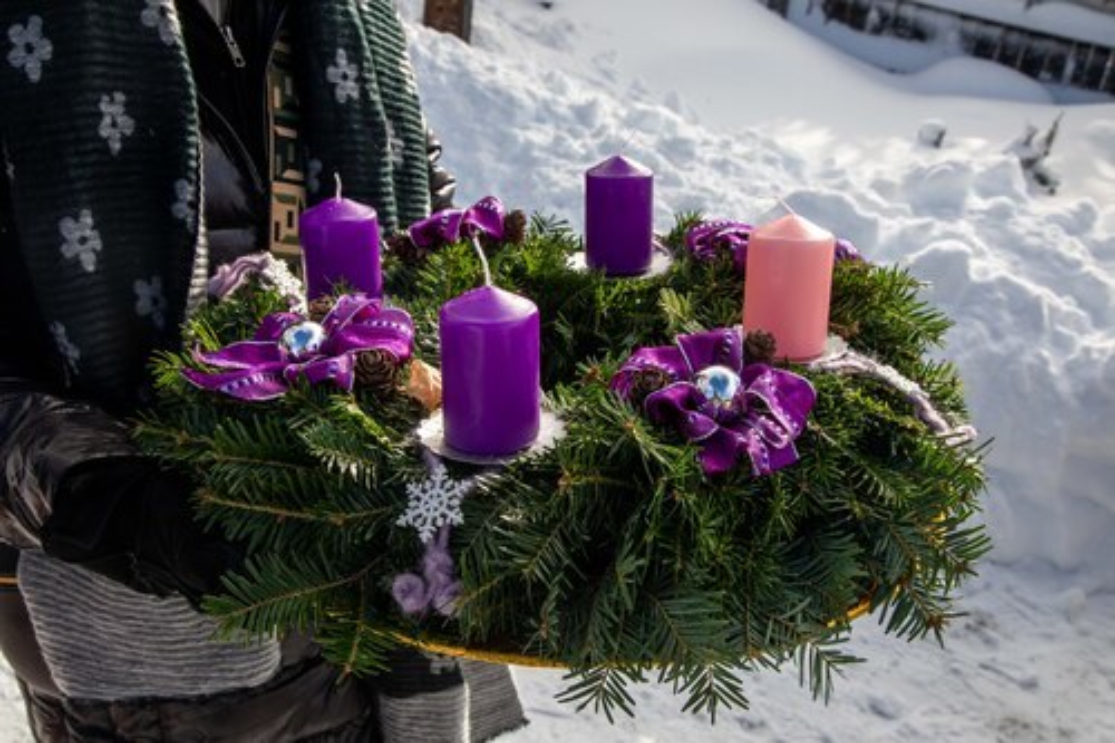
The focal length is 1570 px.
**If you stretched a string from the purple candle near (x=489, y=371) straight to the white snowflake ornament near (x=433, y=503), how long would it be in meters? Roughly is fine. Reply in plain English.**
Estimated: 0.09 metres.

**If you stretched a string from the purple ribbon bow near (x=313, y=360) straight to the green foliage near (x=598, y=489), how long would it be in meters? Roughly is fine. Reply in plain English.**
Estimated: 0.22 metres.

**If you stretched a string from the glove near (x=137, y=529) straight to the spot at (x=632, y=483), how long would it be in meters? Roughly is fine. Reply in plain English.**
Estimated: 0.33 metres.

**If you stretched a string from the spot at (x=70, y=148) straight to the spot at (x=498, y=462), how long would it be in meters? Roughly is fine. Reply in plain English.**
Estimated: 0.42 metres.

